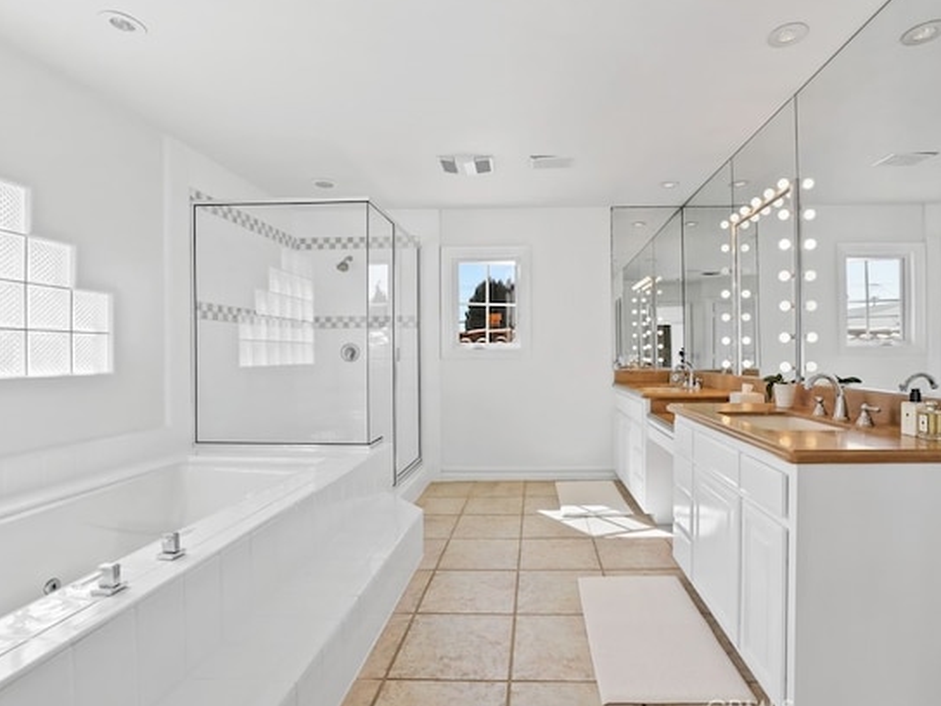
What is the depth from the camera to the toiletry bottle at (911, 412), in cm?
187.0
